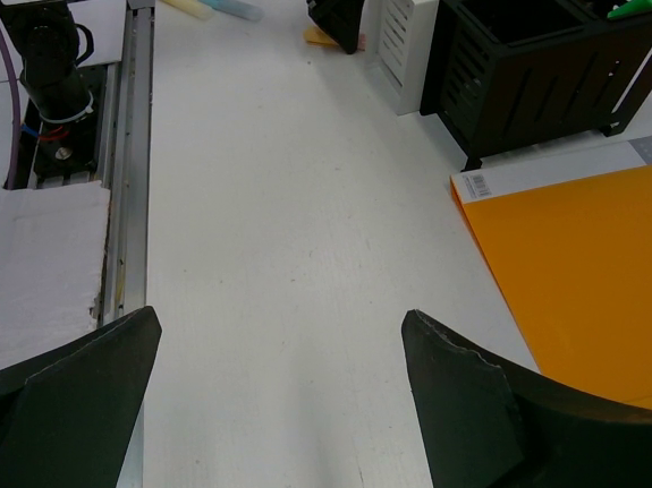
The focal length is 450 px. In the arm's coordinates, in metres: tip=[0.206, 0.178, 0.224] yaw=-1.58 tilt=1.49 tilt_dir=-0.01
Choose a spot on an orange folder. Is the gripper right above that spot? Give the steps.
Orange folder: pixel (572, 247)
Spot straight below the gripper: (300, 457)
Offset right in the image: about 0.243 m
Offset up in the image: about 0.172 m
Image right, in the arm's axes = (cos(yaw), sin(yaw)) = (cos(-1.58), sin(-1.58)) = (-0.009, -1.000)
Image up, in the arm's axes = (-sin(yaw), cos(yaw)) = (1.000, -0.009)
Move = offset right * image right + offset up * image up = 0.243 * (-0.009, -1.000) + 0.172 * (1.000, -0.009) = (0.170, -0.245) m
Target = tip + move = (0.206, 0.178) + (0.170, -0.245) = (0.376, -0.067) m
Length of the move = sqrt(0.170^2 + (-0.245)^2) = 0.298 m
Lined up (within 0.02 m)? 0.298 >= 0.02, so no
